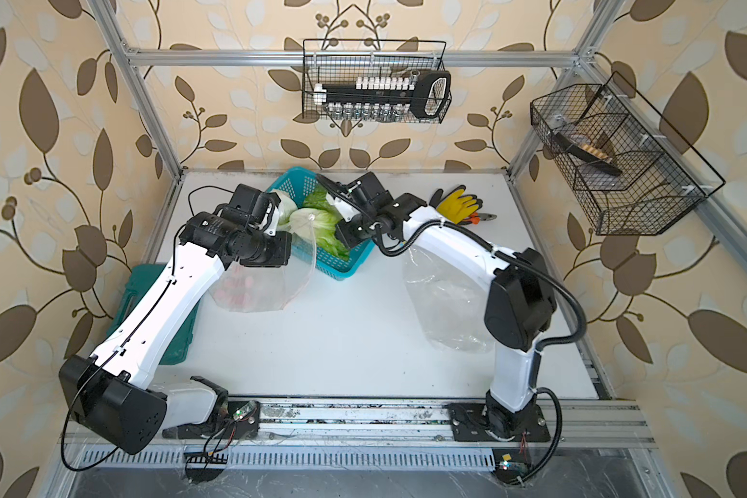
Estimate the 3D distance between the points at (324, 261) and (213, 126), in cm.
58.2
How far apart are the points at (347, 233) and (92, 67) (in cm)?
73.2
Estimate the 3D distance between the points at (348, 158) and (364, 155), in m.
0.056
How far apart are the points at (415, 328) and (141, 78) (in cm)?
101.4
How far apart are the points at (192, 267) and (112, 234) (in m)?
0.586
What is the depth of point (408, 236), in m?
0.621
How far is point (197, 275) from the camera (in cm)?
47.1
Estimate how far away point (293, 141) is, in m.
1.179
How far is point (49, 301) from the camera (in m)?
0.712
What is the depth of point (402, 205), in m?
0.650
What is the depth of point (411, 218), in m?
0.615
